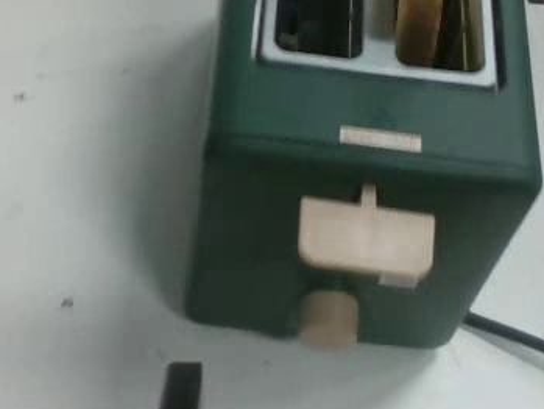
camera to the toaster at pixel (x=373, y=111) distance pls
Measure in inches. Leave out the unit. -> 14
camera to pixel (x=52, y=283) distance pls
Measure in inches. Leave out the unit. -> 19
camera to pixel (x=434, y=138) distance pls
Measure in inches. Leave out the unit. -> 14
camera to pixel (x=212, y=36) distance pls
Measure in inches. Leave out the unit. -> 23
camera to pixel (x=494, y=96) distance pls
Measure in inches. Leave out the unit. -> 14
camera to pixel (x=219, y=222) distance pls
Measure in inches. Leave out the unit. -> 15
